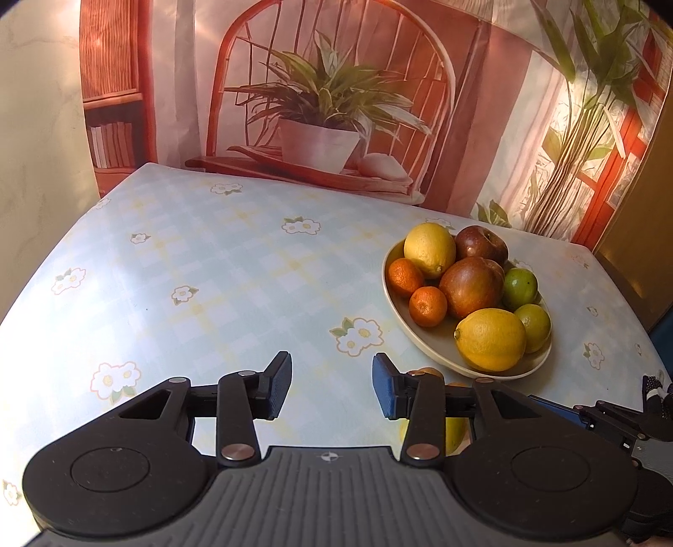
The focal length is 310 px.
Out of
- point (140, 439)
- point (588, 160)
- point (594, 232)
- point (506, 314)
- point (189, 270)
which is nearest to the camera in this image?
point (140, 439)

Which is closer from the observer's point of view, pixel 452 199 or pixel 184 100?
pixel 184 100

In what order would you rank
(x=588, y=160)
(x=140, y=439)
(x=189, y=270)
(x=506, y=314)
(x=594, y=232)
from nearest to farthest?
(x=140, y=439), (x=506, y=314), (x=189, y=270), (x=588, y=160), (x=594, y=232)

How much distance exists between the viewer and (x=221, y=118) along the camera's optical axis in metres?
0.460

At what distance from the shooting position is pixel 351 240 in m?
0.359

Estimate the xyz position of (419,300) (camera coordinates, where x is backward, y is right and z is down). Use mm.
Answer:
(-252, 72, 13)

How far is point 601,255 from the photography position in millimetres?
549

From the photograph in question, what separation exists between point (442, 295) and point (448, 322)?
0.031 meters

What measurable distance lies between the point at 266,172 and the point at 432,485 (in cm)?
55.6

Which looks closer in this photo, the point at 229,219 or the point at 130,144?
the point at 229,219

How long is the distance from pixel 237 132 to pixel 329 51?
209 mm

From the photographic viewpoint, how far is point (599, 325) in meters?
0.325

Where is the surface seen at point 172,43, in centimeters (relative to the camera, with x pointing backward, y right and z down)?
(-34.5, -25.5, -38.8)

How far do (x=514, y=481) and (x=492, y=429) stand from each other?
0.018 metres

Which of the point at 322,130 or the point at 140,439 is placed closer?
the point at 140,439

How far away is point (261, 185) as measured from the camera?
0.421m

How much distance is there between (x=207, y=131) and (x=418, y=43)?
376 mm

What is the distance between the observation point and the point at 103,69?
35.3cm

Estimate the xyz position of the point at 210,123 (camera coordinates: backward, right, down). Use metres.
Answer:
(-0.467, -0.208, -0.278)

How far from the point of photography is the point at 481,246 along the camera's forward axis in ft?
0.910

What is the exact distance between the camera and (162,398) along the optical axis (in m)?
0.080

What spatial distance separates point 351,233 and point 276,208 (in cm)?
9.9

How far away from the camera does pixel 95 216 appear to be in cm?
33.1
